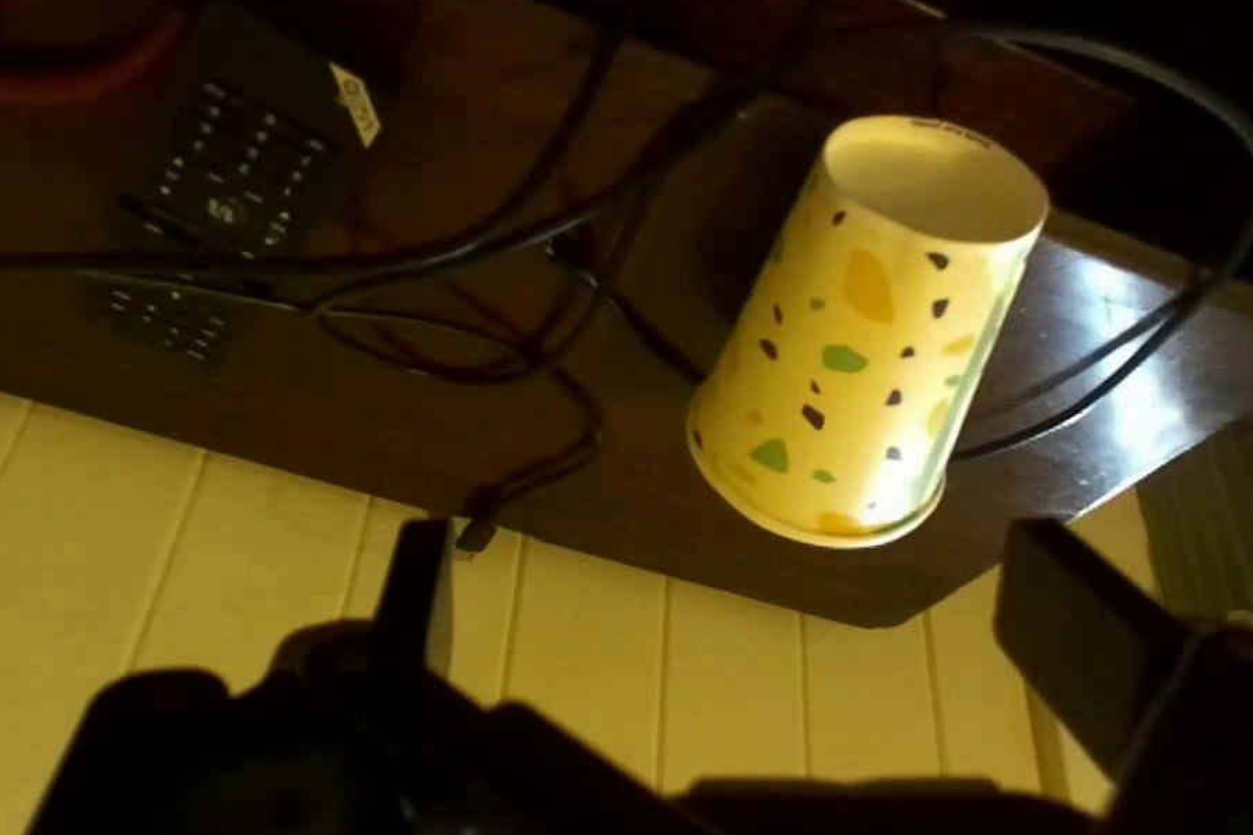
Planning a pinch grasp: is the paper cup narrower than the 20 centimetres finger gap?
(A) No
(B) Yes
B
Give me a length estimate for the paper cup.
(A) 13 centimetres
(B) 9 centimetres
A
